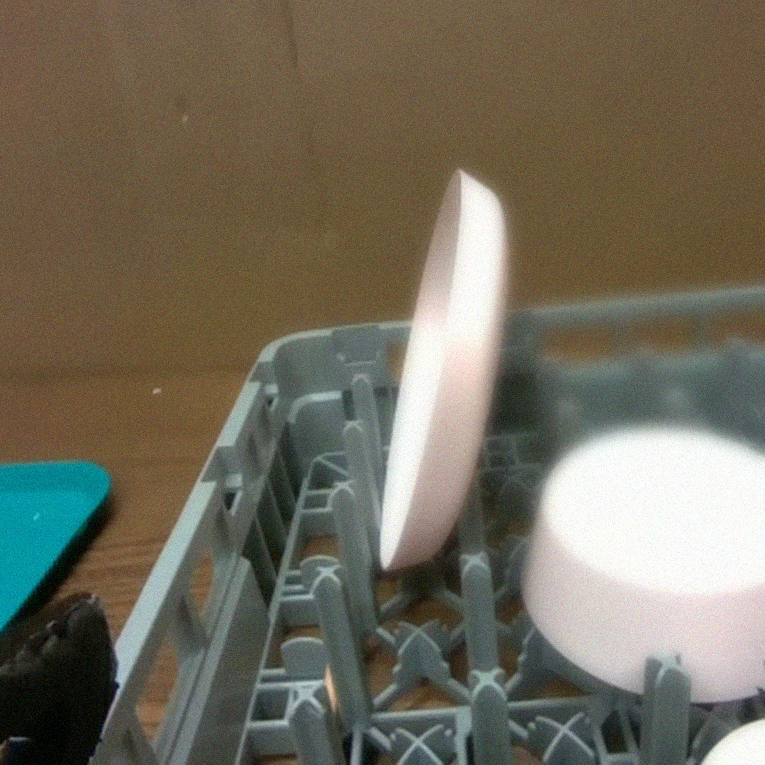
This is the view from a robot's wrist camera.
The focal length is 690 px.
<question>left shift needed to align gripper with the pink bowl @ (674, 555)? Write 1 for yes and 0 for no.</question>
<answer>0</answer>
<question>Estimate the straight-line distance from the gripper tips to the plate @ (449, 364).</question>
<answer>6.0 inches</answer>
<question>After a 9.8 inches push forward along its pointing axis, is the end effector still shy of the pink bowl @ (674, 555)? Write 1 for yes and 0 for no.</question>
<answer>0</answer>
